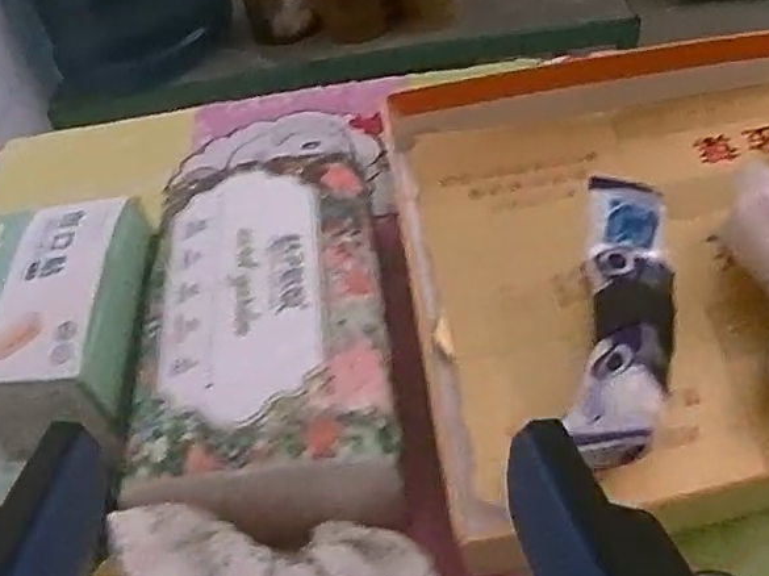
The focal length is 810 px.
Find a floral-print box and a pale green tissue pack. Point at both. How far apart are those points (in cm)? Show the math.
Floral-print box: at (266, 418), depth ~ 23.5 cm
Pale green tissue pack: at (40, 342), depth ~ 26.5 cm
Gap in the image plane ~ 8.2 cm
Depth gap = 26.5 - 23.5 = 3.0 cm
Distance = sqrt(gap in the image plane**2 + depth gap**2) = sqrt(8.2**2 + 3.0**2) = 8.7 cm
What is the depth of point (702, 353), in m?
0.27
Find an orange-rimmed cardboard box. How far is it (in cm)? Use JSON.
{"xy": [492, 158], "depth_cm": 37.9}
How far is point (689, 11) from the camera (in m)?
1.85
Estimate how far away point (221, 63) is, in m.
1.06
